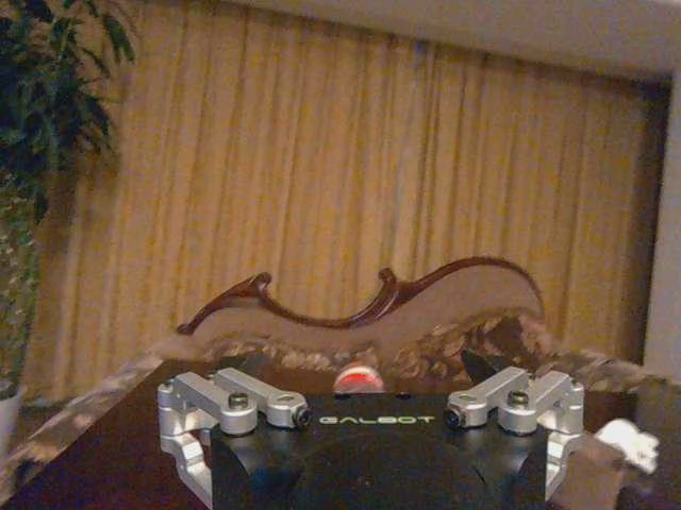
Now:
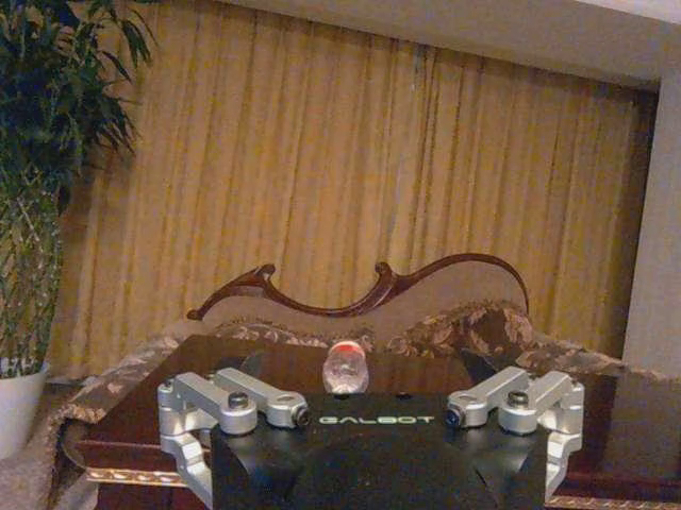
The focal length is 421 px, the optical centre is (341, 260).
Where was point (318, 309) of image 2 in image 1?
[319, 321]
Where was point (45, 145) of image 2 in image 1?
[16, 146]
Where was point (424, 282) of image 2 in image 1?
[430, 289]
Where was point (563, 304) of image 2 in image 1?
[576, 309]
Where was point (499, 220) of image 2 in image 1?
[507, 222]
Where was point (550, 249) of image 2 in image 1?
[561, 251]
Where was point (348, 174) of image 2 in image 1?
[347, 177]
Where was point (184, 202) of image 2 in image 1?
[174, 209]
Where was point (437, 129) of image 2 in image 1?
[440, 127]
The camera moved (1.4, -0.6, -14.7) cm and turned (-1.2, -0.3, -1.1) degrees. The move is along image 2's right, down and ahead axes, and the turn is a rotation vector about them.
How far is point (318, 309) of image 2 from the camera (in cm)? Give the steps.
Same point in image 1: (319, 321)
Lens distortion: small
Without the rotation = (319, 321) rotated by (1.2, 0.3, 1.1) degrees = (320, 312)
Parallax in y = 312 - 309 = 3 px, too small to triangulate
Estimated depth ≈ 205.5 cm
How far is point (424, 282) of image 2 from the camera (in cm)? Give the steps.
Same point in image 1: (430, 289)
Lens distortion: small
Without the rotation = (430, 289) rotated by (1.2, 0.3, 1.1) degrees = (432, 282)
Parallax in x = 432 - 424 = 8 px, too small to triangulate
Estimated depth ≈ 211.3 cm
